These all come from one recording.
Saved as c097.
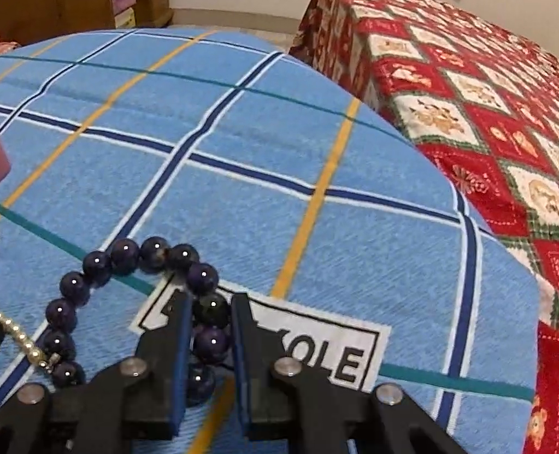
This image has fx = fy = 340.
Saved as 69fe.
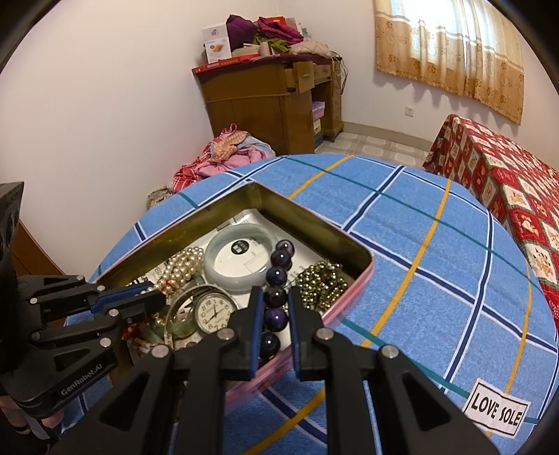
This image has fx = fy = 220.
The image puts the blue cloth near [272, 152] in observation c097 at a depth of 186 mm.
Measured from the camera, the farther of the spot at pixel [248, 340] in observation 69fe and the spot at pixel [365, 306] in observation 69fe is the spot at pixel [365, 306] in observation 69fe.
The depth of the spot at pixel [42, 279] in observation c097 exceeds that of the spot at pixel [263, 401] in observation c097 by 53 mm.
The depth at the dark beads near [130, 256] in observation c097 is 133 mm.
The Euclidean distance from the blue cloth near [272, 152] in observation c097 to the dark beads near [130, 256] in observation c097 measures 97 mm.
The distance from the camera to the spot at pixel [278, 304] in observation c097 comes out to 133 mm.
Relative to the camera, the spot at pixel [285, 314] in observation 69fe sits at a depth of 118 mm.
